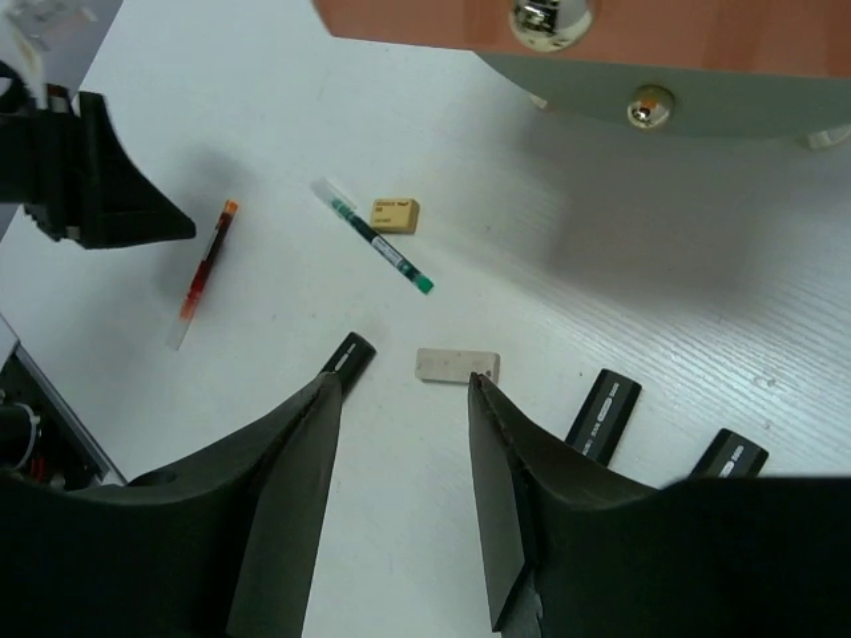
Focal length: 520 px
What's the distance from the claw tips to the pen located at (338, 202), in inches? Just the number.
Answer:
11.5
